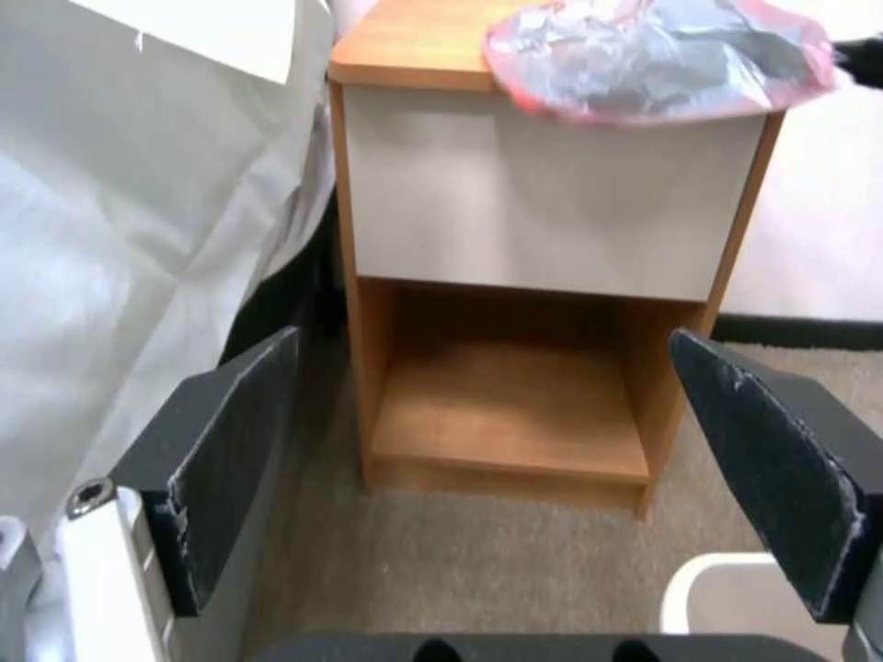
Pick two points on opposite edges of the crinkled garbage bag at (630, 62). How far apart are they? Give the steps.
Actual span ≈ 26.0 cm
Endpoints: (487, 62), (832, 62)
Span in pixels = 832 - 487 = 345 px
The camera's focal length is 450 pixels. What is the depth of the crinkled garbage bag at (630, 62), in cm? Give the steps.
Depth = focal length × actual span / span in pixels = 450 × 26.0 / 345 = 33.9 cm
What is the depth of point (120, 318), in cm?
18.5
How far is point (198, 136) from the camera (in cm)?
22.1
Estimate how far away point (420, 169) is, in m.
0.416
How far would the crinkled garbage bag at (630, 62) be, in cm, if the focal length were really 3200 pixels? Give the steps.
Depth = focal length × actual span / span in pixels = 3200 × 26.0 / 345 = 241.2 cm
